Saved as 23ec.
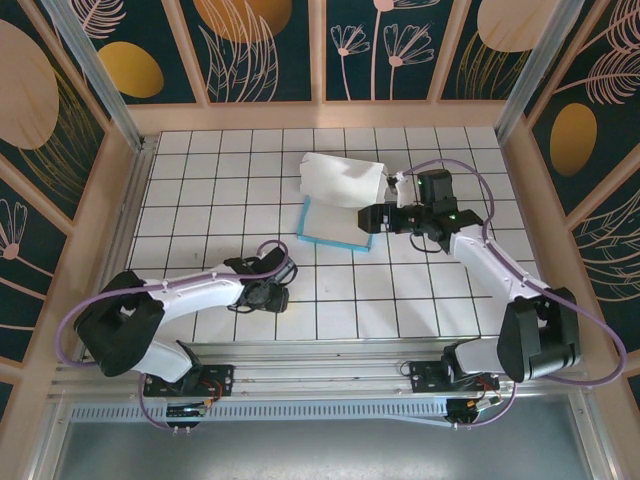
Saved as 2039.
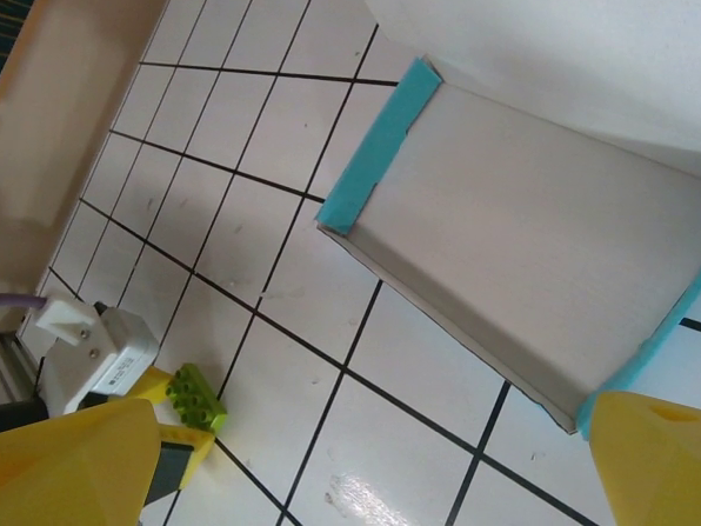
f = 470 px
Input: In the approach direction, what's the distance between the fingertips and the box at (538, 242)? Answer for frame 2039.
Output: For the fingertips to be even with the box at (538, 242), the arm must advance 16.1 cm.
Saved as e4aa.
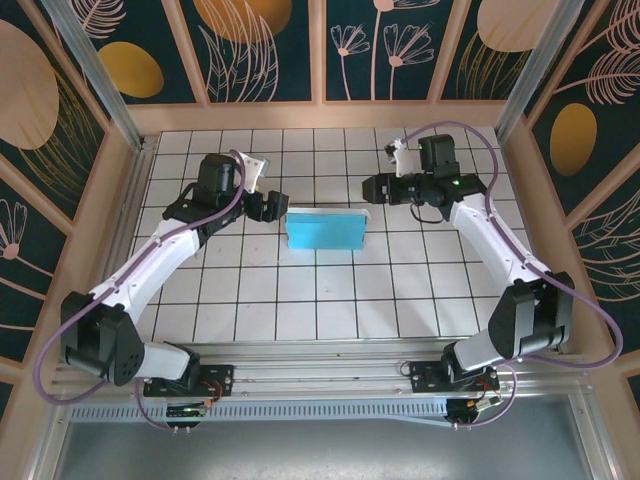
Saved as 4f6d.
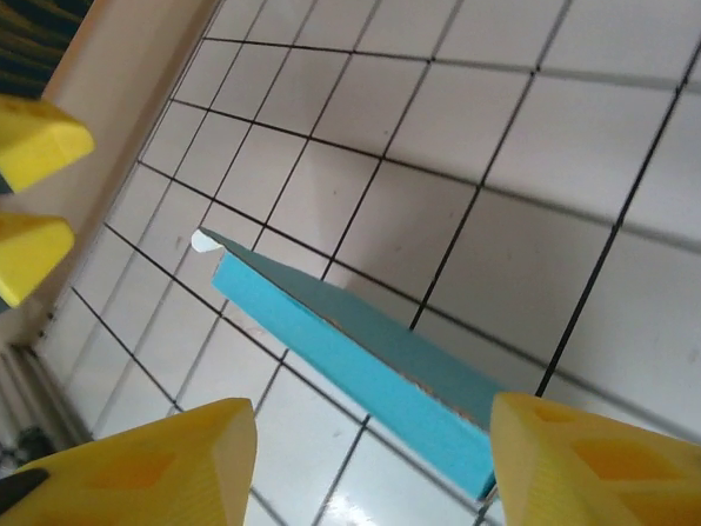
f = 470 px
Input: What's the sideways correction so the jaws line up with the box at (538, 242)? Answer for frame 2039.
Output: The left-right offset of the box at (538, 242) with respect to the end effector is 9.4 cm right.
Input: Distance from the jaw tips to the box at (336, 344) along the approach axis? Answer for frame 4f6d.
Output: The fingertips would draw even with the box at (336, 344) after a forward move of 11.1 cm.
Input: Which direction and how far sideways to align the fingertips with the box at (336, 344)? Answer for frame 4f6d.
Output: Measured sideways from the fingers, the position of the box at (336, 344) is 1.4 cm left.
